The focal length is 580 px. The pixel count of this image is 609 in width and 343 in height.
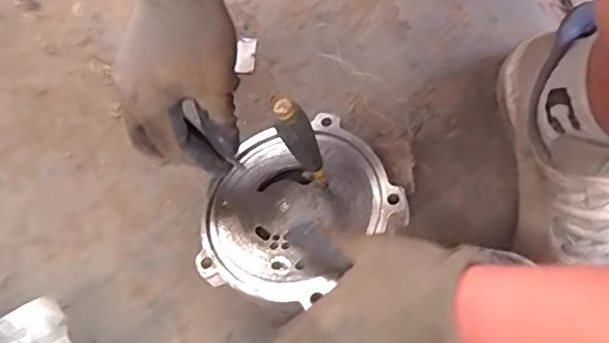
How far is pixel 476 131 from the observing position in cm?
57.9

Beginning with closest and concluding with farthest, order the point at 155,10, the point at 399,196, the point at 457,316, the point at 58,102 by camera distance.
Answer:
the point at 457,316
the point at 155,10
the point at 399,196
the point at 58,102

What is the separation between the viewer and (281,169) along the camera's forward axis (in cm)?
51.7

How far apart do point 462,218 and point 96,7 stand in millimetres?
443

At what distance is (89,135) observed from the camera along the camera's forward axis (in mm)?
578

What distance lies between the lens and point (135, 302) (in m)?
0.530

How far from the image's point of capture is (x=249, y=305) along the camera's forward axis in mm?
522

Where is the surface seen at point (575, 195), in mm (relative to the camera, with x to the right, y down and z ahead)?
(211, 18, 451)

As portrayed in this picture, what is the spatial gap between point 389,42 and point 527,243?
0.820 feet

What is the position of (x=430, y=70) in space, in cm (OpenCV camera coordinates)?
(13.2, -10.5, 60.4)

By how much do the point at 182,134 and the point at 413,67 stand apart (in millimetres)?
282

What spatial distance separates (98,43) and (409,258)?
1.391 feet

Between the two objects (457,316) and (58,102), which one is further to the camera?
(58,102)

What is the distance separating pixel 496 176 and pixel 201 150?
0.958 feet

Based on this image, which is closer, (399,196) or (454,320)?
(454,320)

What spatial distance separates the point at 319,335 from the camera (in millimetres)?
393

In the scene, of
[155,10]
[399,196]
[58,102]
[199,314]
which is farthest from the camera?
[58,102]

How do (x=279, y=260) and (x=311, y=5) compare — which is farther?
(x=311, y=5)

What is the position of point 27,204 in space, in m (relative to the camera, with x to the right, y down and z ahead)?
(-0.266, 0.032, 0.555)

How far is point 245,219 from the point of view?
0.491 m

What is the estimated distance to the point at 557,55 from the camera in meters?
0.487

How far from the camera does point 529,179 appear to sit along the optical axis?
48.1 centimetres

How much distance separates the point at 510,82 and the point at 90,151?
1.363ft
